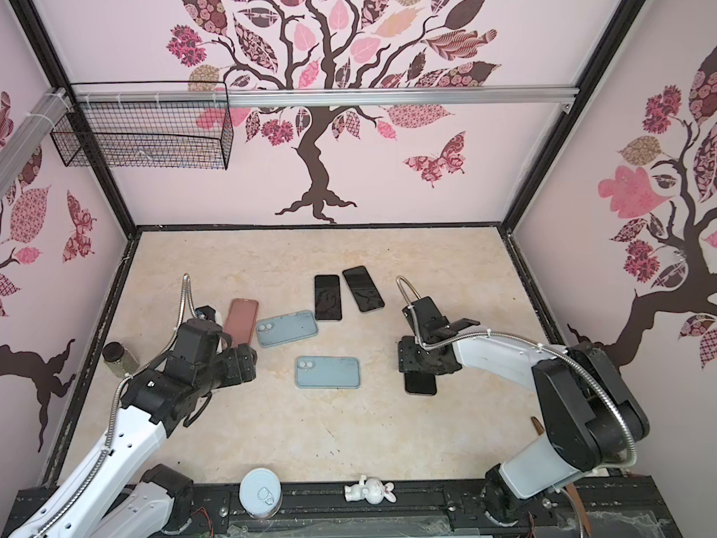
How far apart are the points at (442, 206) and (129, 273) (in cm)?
95.6
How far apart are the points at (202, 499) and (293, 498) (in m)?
0.176
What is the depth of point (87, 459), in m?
0.469
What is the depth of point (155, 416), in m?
0.513
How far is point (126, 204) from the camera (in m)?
1.192
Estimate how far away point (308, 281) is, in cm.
110.6
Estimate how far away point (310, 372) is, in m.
0.933
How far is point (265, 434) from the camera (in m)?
0.850
